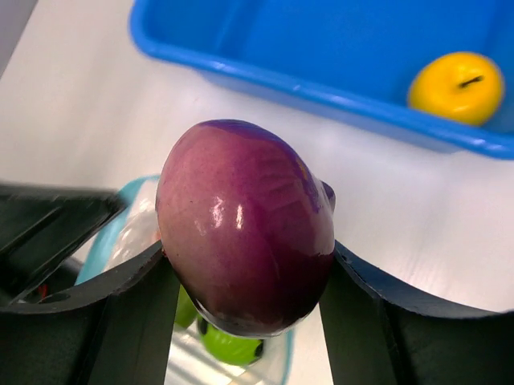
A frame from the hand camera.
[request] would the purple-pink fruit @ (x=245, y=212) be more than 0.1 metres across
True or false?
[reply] false
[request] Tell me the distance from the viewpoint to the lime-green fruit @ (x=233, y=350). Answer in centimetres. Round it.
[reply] 28 centimetres from the camera.
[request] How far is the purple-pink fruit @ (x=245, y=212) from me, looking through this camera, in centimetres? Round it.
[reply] I'd estimate 9 centimetres.
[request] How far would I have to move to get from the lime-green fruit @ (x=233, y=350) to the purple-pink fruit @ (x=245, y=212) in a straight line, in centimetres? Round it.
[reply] Approximately 24 centimetres.
